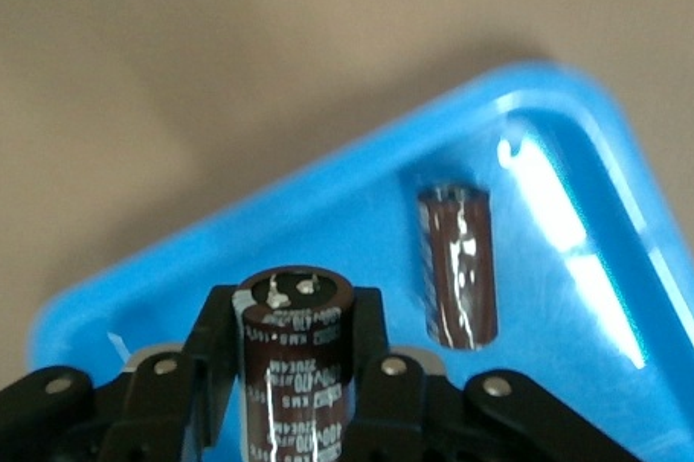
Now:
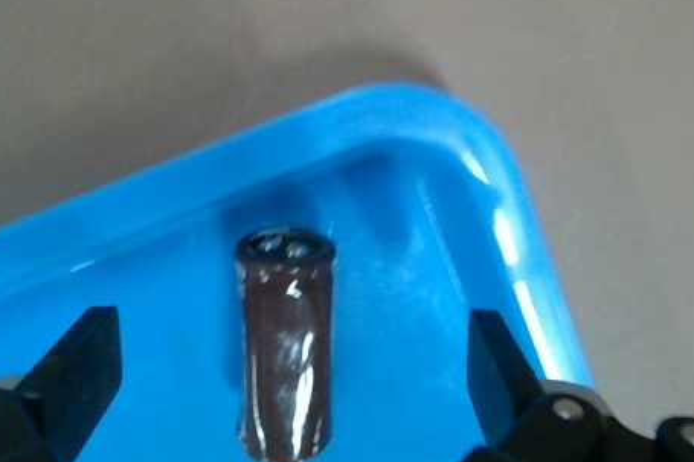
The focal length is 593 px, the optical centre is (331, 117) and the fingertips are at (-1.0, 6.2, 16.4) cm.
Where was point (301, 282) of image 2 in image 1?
[467, 218]
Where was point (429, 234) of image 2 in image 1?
[557, 178]
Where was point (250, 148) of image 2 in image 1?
[419, 123]
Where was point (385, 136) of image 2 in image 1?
[518, 105]
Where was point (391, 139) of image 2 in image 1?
[523, 107]
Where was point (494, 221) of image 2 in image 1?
[608, 161]
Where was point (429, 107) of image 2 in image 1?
[549, 80]
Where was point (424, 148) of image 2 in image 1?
[549, 112]
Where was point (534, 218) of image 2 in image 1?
[638, 156]
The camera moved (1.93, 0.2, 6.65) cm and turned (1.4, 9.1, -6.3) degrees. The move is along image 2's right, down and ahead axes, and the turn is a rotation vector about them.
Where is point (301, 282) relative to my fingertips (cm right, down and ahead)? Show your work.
Match in image 1: (467, 218)
Lens distortion: small
Without the rotation = (467, 218) rotated by (-1.4, -9.1, 6.3) degrees = (359, 240)
Parallax in x = 359 − 301 = 58 px
Pixels from centre = 359 − 331 = 28 px
Depth = (focal length × move right − pixels from centre × move ahead) / parallax = (593 × 1.93 − 28 × 6.65) / 58 = (1144.49 − 186.2) / 58 = 958.29 / 58 = 16.5 cm
Right of the camera = (x − centre x) × depth / focal length = (301 − 331) × 16.5 / 593 = -0.8 cm
Down from the camera = (y − centre y) × depth / focal length = (282 − 117) × 16.5 / 593 = 4.6 cm
From the fingertips = (right, down, depth) − fingertips = (-0.8, 4.6, 16.5) − (-1.0, 6.2, 16.4) = (0.2, -1.6, 0.1) cm
Between the fingers? maybe
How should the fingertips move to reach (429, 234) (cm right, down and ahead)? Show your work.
Match in image 1: (557, 178)
Lens distortion: small
Without the rotation = (557, 178) rotated by (-1.4, -9.1, 6.3) degrees = (447, 208)
Parallax in y = 208 − 234 = -26 px
Pixels from centre = 208 − 117 = 91 px
Depth = (focal length × move down − pixels from centre × move ahead) / parallax = (593 × 0.2 − 91 × 6.65) / (-26) = (118.6 − 605.15) / (-26) = -486.55 / (-26) = 18.7 cm
Right of the camera = (x − centre x) × depth / focal length = (429 − 331) × 18.7 / 593 = 3.1 cm
Down from the camera = (y − centre y) × depth / focal length = (234 − 117) × 18.7 / 593 = 3.7 cm
From the fingertips = (right, down, depth) − fingertips = (3.1, 3.7, 18.7) − (-1.0, 6.2, 16.4) = (4.1, -2.5, 2.3) cm
Between the fingers? no
